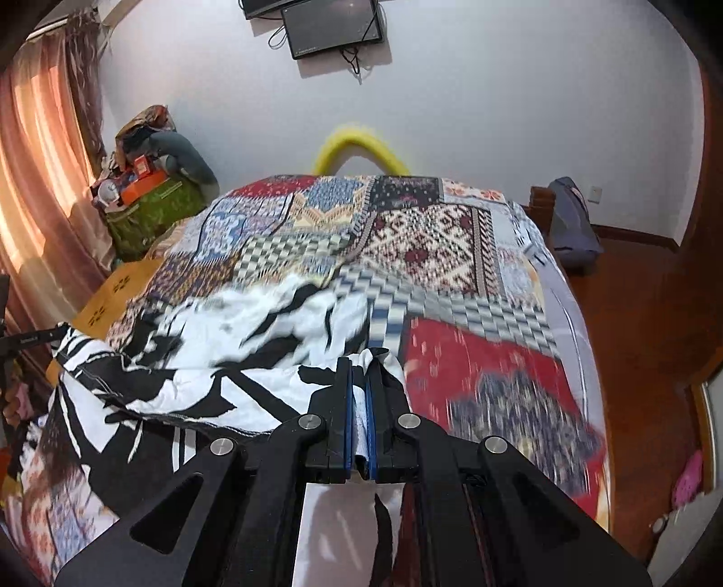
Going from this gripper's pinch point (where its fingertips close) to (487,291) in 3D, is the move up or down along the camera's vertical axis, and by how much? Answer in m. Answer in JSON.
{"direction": "up", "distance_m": 0.047}

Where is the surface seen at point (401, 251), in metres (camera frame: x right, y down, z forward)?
(0.072, -0.073, 0.414)

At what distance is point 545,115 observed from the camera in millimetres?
811

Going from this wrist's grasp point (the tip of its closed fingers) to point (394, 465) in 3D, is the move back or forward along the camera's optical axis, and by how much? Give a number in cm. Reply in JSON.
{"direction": "back", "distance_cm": 6.5}

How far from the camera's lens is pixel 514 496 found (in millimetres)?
45

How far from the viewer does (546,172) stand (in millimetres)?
1002

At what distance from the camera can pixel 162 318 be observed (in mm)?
330

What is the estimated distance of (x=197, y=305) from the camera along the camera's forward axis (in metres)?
0.334

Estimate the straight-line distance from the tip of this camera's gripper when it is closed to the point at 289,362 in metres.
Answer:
0.108

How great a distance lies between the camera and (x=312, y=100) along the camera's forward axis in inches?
40.76

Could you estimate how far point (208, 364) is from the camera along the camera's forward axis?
0.245 m

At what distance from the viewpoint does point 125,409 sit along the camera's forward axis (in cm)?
18.6

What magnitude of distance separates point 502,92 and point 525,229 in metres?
0.899

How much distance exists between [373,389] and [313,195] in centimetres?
55.2

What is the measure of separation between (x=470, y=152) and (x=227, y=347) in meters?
1.267

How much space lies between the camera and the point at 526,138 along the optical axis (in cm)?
92.6

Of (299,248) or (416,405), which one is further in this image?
(299,248)

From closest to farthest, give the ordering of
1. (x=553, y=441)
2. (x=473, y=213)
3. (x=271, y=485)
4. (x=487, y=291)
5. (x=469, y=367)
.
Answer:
(x=271, y=485), (x=553, y=441), (x=469, y=367), (x=487, y=291), (x=473, y=213)

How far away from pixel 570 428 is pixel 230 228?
0.636 meters

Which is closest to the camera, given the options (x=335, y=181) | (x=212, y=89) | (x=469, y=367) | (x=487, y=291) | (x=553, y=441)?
(x=553, y=441)

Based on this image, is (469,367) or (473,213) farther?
(473,213)

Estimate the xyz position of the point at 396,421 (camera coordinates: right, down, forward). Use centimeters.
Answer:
(1.3, 3.7, 7.8)

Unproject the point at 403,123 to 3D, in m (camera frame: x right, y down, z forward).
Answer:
(0.221, -0.784, 1.044)

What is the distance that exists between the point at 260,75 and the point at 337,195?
1.029 meters

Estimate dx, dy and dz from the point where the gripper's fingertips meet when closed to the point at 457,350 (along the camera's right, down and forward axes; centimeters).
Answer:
(7.8, 0.2, 7.1)

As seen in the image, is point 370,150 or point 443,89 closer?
point 443,89

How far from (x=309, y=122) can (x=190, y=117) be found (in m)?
0.750
